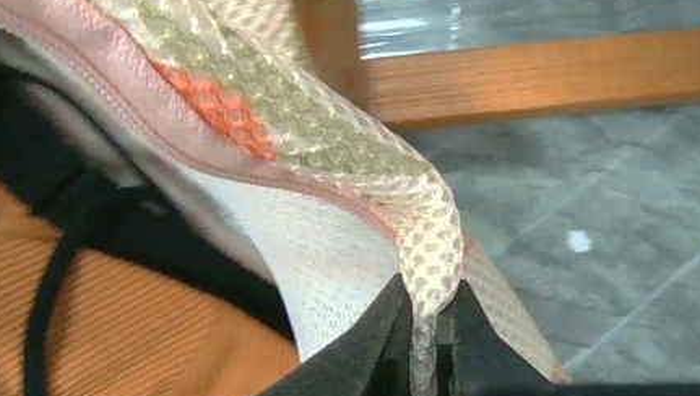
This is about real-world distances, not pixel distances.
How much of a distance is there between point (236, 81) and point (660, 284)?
149 millimetres

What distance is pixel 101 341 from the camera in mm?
177

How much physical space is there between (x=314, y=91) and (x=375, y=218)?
26 millimetres

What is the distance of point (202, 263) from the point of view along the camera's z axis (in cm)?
18.6

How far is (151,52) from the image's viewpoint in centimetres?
11.1

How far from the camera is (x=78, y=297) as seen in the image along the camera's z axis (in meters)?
0.177

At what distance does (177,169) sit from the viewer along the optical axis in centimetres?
19.8

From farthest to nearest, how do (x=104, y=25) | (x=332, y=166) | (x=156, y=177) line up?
(x=156, y=177), (x=332, y=166), (x=104, y=25)

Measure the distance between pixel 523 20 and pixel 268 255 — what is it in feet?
0.379

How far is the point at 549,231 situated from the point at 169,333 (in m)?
0.110

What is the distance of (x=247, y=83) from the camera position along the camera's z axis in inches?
4.69

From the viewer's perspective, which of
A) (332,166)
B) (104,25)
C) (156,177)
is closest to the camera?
(104,25)

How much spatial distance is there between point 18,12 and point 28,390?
0.329 feet

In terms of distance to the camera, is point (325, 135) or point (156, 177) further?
point (156, 177)

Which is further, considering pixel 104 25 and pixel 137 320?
pixel 137 320

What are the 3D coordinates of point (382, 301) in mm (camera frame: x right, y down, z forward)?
(6, 18, 125)

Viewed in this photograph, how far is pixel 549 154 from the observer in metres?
0.212

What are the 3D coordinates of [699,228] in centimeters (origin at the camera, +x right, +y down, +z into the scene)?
(10.9, 0.9, 20.6)

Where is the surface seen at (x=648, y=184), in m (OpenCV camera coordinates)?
(0.093, -0.004, 0.209)

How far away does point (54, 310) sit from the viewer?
176 millimetres

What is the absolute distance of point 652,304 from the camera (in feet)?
0.666

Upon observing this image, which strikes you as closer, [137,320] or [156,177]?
[137,320]

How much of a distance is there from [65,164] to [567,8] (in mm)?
152
